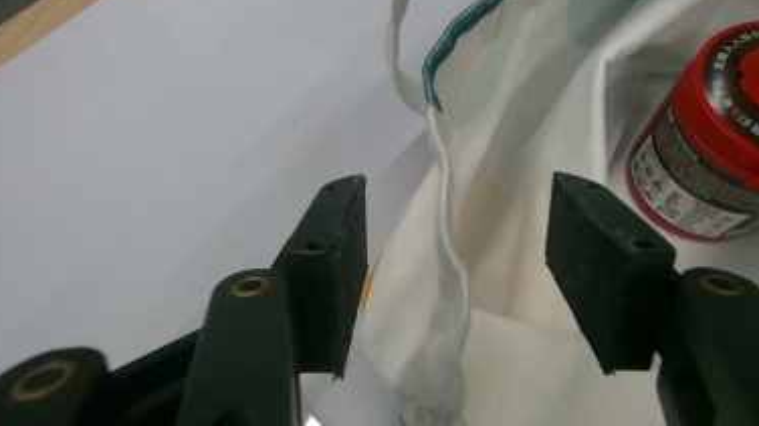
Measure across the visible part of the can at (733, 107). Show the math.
Real size ≈ 8.5 cm
Opposite edges: (733, 27), (733, 235)
Apparent size = 235 − 27 = 208 px
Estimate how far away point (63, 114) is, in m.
0.273
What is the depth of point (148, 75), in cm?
28.1
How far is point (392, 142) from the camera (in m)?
0.242
